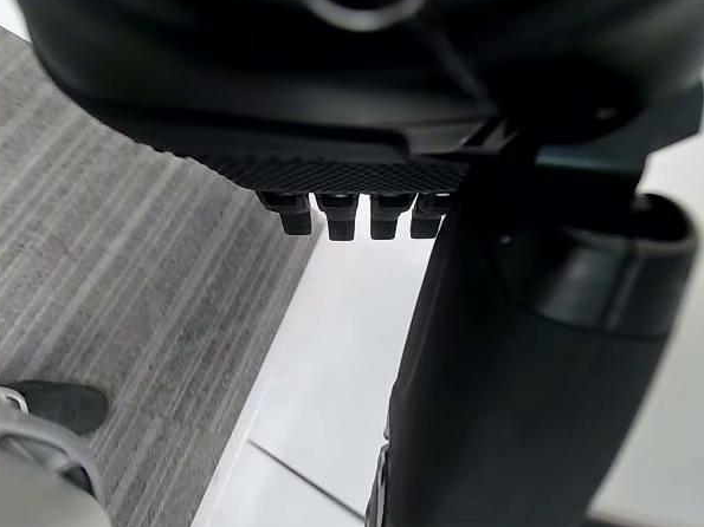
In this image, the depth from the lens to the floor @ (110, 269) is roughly 52.4 cm.
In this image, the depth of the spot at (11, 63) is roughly 53.1 cm.
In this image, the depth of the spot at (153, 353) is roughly 52.2 cm.
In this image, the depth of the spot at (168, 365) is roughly 52.6 cm.
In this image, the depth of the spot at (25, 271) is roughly 48.2 cm.
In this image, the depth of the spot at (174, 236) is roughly 57.4 cm.
